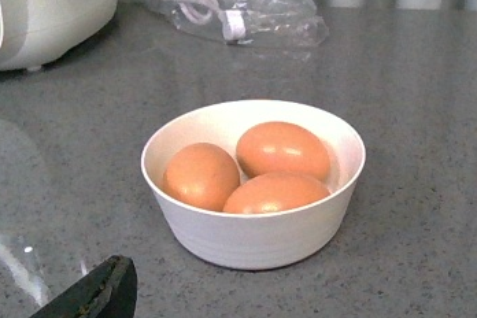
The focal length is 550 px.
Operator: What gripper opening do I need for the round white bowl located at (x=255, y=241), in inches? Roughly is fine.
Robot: 4 inches
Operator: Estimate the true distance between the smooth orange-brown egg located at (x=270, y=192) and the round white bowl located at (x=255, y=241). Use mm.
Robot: 25 millimetres
